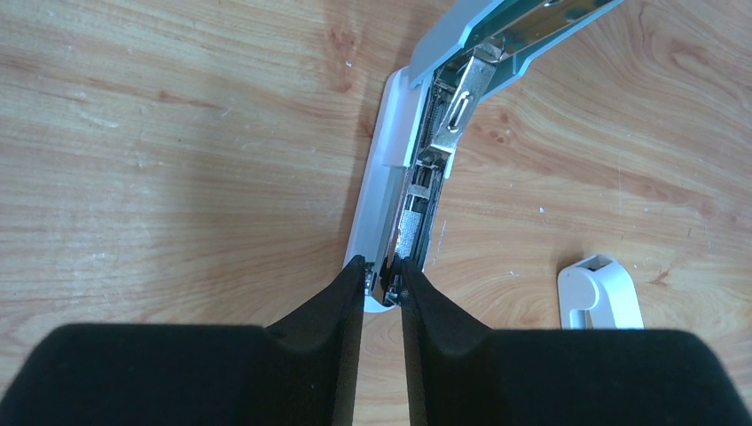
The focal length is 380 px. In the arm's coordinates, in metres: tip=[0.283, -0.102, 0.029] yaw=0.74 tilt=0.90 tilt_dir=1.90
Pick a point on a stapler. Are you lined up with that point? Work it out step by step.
Stapler: pixel (476, 52)
Where the gripper would land if lowered vertically: (380, 264)
Gap right in the image: about 0.021 m
Gap up in the image: about 0.076 m
Image right, in the arm's axes = (cos(yaw), sin(yaw)) = (cos(0.74), sin(0.74)) = (0.738, 0.674)
Image up, in the arm's axes = (-sin(yaw), cos(yaw)) = (-0.674, 0.738)
Move = gap right * image right + gap up * image up = 0.021 * (0.738, 0.674) + 0.076 * (-0.674, 0.738) = (-0.036, 0.070) m
Target = tip + move = (0.283, -0.102) + (-0.036, 0.070) = (0.247, -0.032) m
Distance to move = sqrt((-0.036)^2 + 0.070^2) = 0.079 m
Lined up (within 0.02 m)? 0.079 >= 0.02, so no
